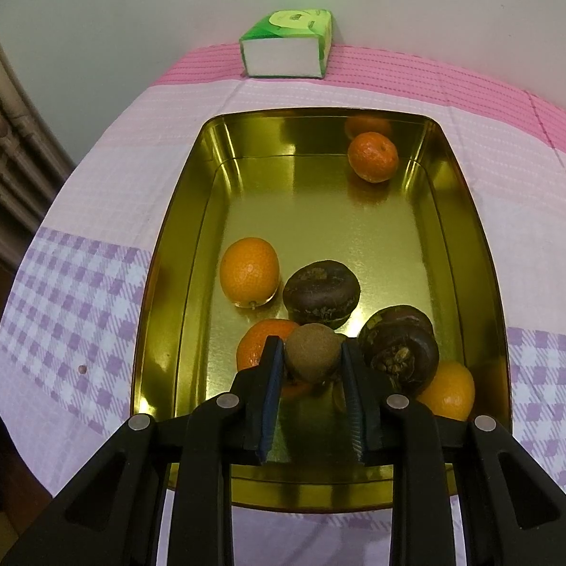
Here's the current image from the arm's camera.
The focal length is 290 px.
[request] Which sits closer to the camera, the small round brown fruit at [312, 347] or the gold metal tray, in this frame?
[reply] small round brown fruit
[request] Estimate depth: the orange fruit at [249, 269]. In millimetres, please. Number only.
[reply] 155
[request] Before the grasp: does the orange fruit at [249, 269] fit within a 80 millimetres grip aperture? Write 1 for yes and 0 for no.
[reply] 1
[request] Between the orange fruit at [249, 269] and the gold metal tray at [273, 174], how far is it, in millimetres? Number only.
[reply] 99
